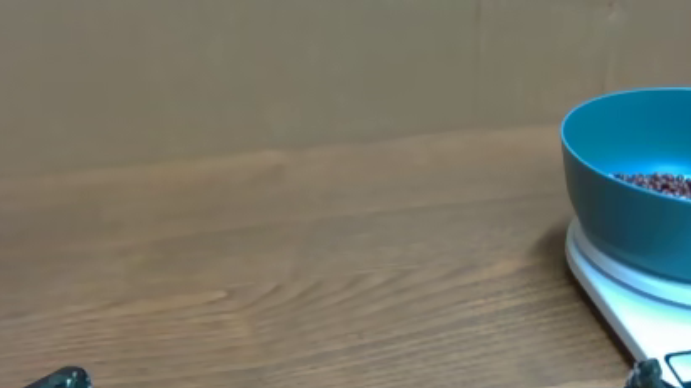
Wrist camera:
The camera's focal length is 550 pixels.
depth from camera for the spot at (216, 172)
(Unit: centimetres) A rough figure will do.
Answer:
58 centimetres
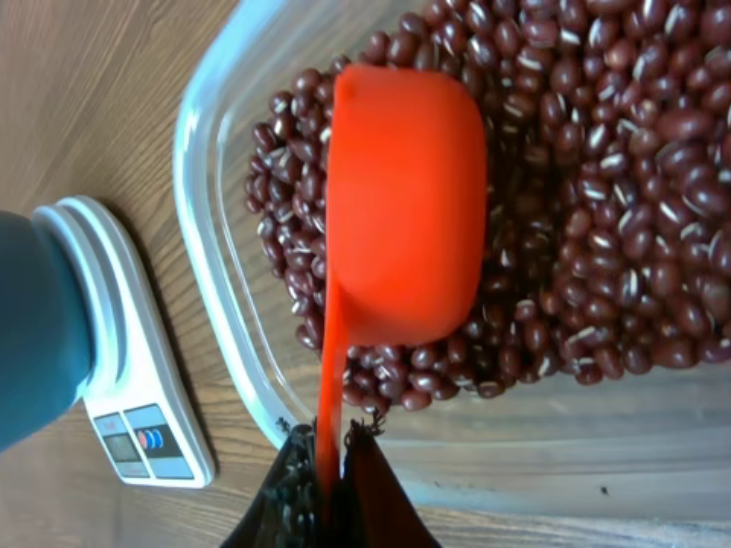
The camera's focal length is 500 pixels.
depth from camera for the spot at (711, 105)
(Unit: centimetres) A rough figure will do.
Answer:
9 centimetres
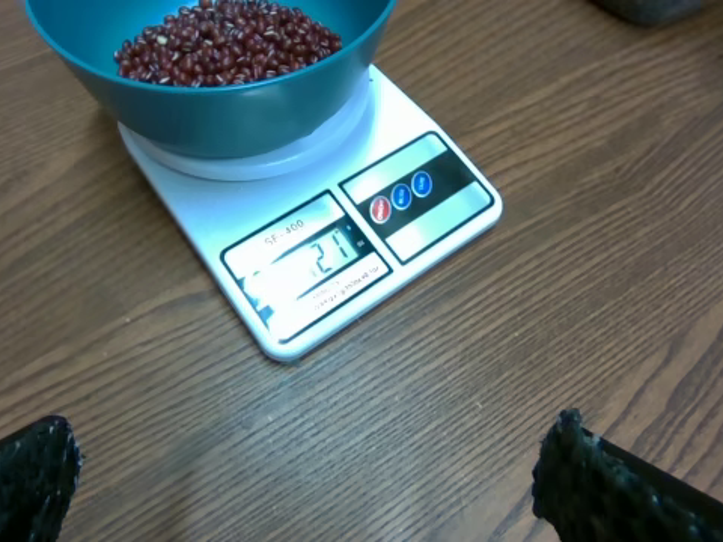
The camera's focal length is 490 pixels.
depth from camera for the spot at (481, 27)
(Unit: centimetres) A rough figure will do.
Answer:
36 centimetres
